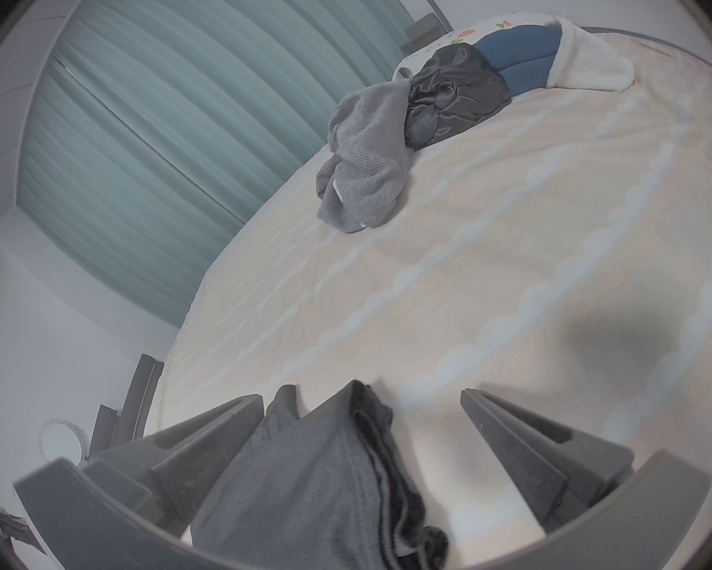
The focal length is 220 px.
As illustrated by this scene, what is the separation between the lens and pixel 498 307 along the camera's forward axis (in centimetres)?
11.2

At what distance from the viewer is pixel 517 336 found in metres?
0.098

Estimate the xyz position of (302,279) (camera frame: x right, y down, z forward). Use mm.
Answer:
(-71, -7, 282)

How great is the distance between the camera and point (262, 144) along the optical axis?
113.0cm

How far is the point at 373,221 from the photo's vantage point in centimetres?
23.1

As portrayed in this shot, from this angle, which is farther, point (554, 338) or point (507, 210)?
point (507, 210)

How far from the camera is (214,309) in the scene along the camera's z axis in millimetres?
557

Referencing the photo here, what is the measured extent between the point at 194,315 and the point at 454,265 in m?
0.987

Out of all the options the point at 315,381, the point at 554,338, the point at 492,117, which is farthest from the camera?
the point at 492,117

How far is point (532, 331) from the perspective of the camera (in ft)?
0.306

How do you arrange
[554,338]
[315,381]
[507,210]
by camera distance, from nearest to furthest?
[554,338], [507,210], [315,381]

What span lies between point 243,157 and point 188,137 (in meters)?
0.390

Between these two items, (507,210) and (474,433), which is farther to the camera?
(507,210)

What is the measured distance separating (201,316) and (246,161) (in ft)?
3.397

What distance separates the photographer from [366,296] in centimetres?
18.8

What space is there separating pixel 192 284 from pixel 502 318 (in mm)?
2233

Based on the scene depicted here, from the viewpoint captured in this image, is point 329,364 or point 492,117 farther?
point 492,117

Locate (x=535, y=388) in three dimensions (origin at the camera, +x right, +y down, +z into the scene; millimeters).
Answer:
(86, 49, 79)

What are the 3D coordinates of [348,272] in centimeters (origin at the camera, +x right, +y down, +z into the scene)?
(-0.7, -1.3, 22.4)

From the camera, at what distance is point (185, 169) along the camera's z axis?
1096 millimetres

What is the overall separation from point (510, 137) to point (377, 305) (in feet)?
0.747

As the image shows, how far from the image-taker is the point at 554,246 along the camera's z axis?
10.4 cm
